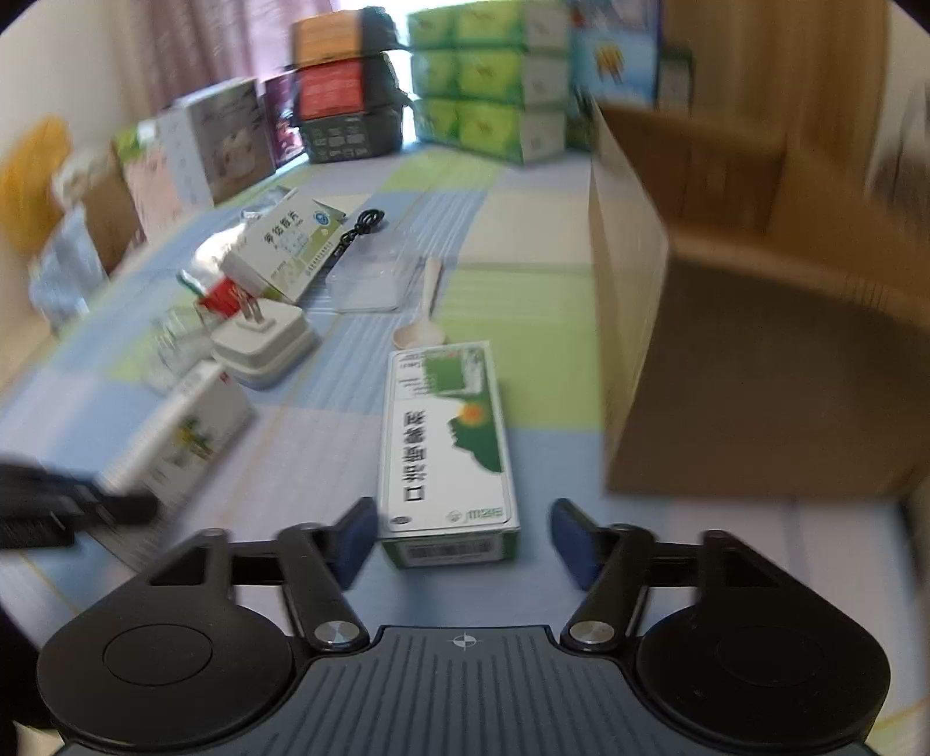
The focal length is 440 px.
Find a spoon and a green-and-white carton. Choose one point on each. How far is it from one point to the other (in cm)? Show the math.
Spoon: at (421, 334), depth ≈ 30.0 cm
Green-and-white carton: at (447, 507), depth ≈ 16.9 cm
Difference across the image ≈ 9.1 cm
Depth difference = 30.0 - 16.9 = 13.1 cm
Straight-line distance = sqrt(difference across the image^2 + depth difference^2) = sqrt(9.1^2 + 13.1^2) = 16.0 cm
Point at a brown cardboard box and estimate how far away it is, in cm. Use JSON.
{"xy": [763, 318], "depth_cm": 11.3}
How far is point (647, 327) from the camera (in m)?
0.14
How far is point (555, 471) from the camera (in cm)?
22.0
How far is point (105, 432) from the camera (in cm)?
25.6
